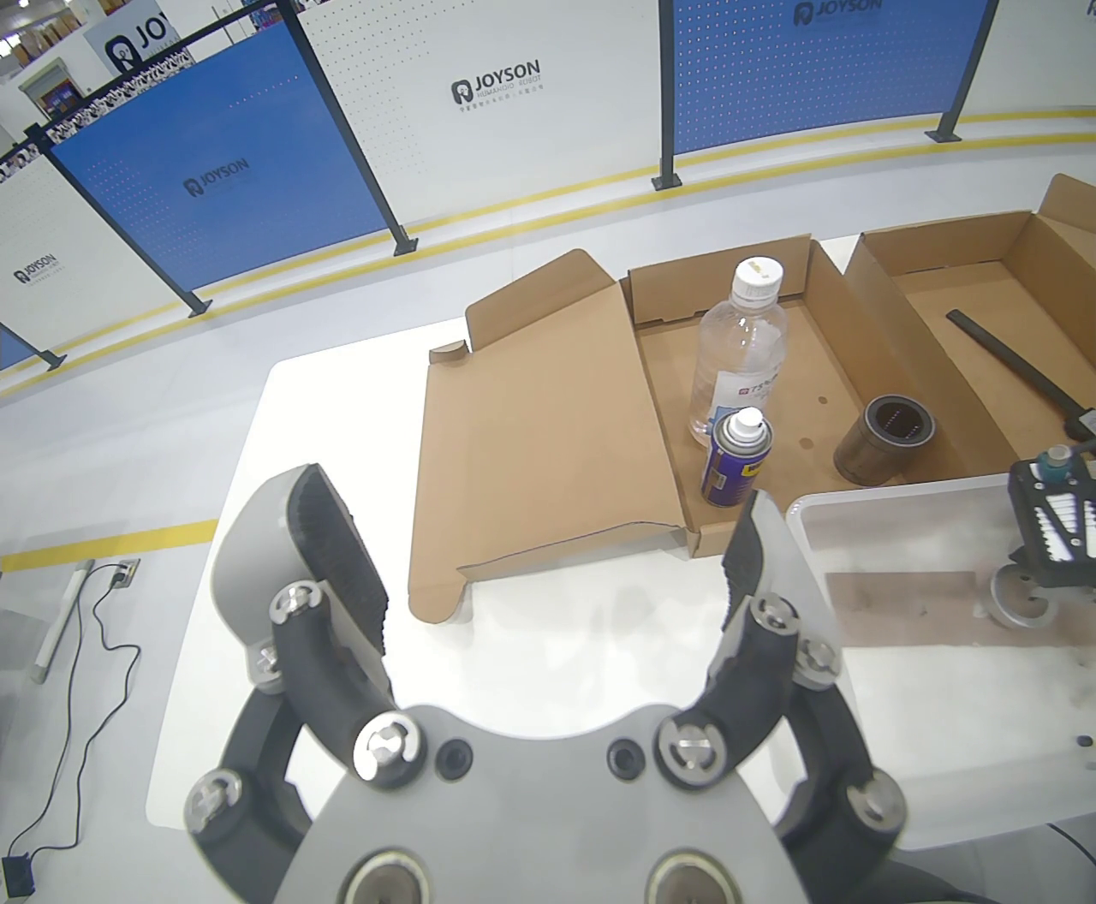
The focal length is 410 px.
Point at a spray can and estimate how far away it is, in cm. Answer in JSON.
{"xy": [738, 457], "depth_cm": 30.7}
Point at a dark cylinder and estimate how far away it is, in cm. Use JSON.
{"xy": [887, 436], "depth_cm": 30.8}
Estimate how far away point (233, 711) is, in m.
0.385
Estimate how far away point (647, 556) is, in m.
0.376
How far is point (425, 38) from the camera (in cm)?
159.3
